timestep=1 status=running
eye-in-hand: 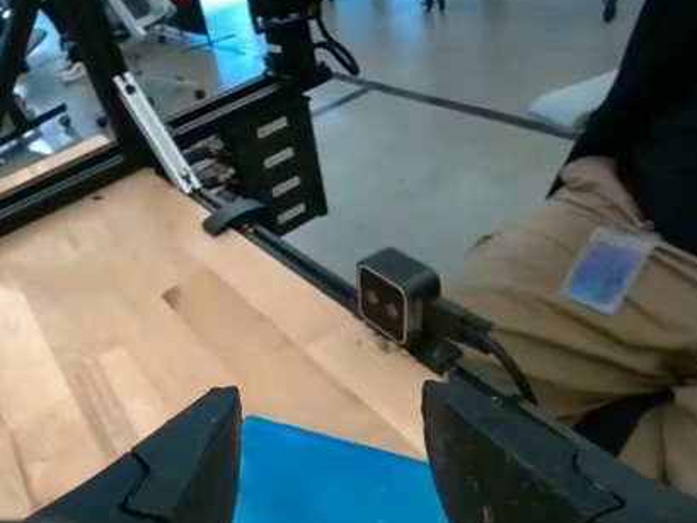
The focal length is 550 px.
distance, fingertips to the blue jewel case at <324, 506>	17.5 centimetres
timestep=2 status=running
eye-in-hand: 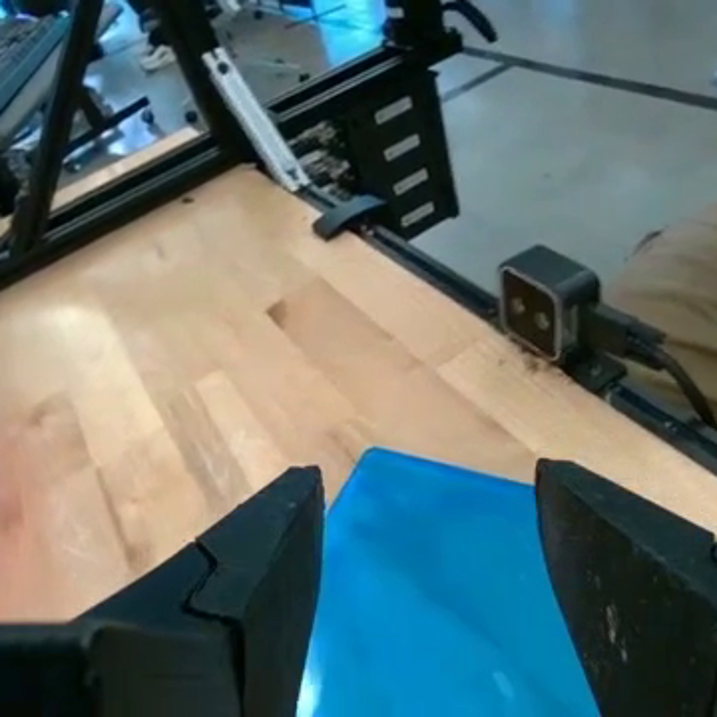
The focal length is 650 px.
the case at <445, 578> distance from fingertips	16.3 centimetres
